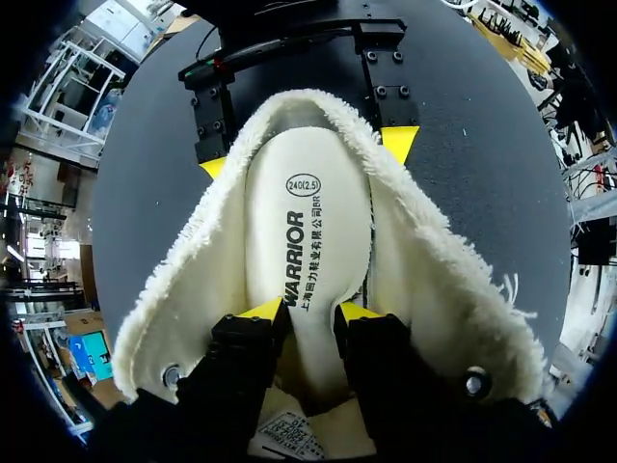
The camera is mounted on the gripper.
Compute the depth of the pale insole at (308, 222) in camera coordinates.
3.9 inches

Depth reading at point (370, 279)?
3.9 inches

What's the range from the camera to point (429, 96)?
4.3 inches

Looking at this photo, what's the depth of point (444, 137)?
4.2 inches

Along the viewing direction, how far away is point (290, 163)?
3.9 inches

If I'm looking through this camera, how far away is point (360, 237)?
3.8 inches

